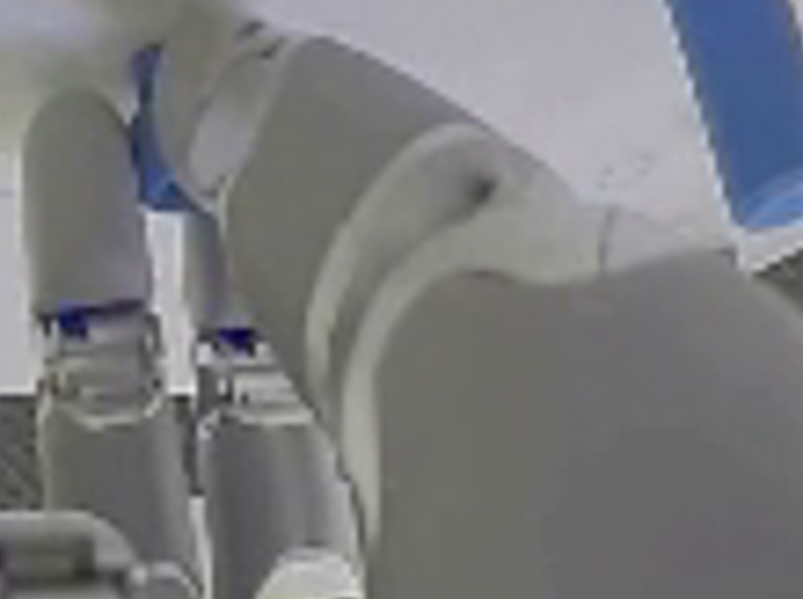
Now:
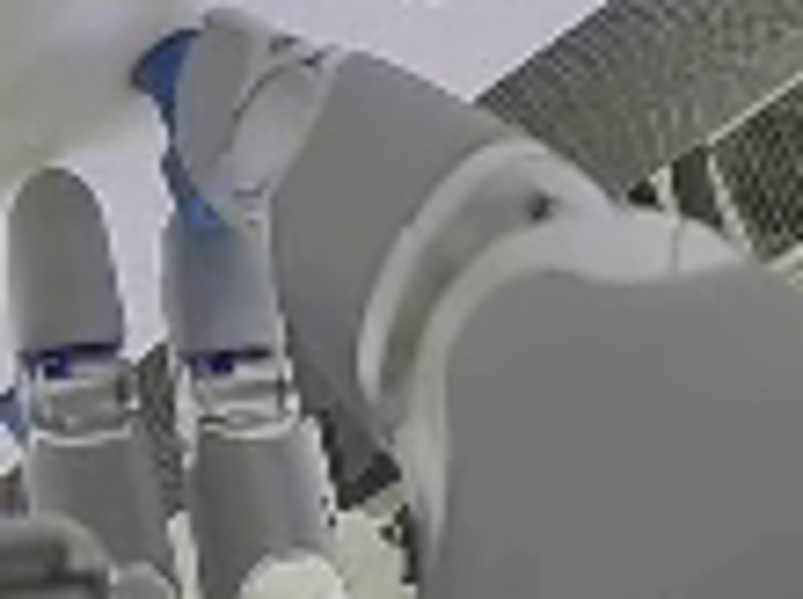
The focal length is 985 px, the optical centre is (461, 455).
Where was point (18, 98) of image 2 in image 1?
out of view
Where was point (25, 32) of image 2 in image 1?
out of view
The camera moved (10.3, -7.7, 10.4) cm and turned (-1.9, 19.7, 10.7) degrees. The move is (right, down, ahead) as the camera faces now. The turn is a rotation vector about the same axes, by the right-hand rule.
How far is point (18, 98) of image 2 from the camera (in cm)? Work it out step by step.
Same point in image 1: out of view, so can't triangulate
Estimated depth ≈ 11.4 cm
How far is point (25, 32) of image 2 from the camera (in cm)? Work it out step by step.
Same point in image 1: out of view, so can't triangulate
Estimated depth ≈ 10.4 cm
